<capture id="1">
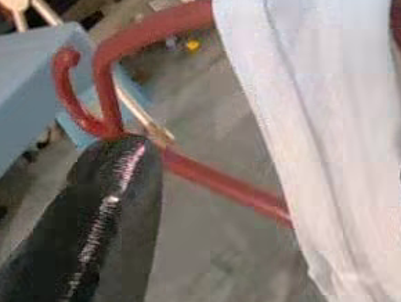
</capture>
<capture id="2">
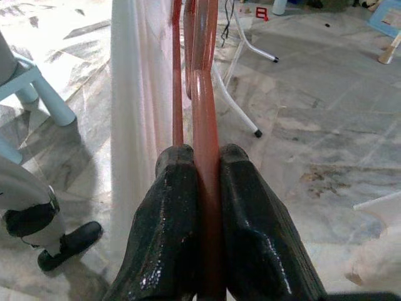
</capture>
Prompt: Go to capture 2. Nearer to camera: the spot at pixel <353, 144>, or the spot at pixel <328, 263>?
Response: the spot at pixel <328, 263>

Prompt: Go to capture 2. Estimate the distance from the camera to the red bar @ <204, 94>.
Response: 9.8 centimeters

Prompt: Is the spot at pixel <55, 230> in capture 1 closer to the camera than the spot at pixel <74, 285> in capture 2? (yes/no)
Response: yes

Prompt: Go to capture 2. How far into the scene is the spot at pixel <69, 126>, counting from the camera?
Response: 108.1 centimeters

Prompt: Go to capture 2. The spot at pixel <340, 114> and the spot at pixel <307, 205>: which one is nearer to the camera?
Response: the spot at pixel <307, 205>

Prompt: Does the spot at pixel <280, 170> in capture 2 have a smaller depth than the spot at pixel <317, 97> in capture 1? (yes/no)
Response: no

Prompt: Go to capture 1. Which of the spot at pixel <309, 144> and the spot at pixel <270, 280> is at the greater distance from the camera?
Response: the spot at pixel <270, 280>

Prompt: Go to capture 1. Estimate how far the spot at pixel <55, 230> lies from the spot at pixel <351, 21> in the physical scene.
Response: 10.7 centimeters

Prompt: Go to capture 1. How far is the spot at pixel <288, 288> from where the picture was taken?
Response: 105.4 centimeters

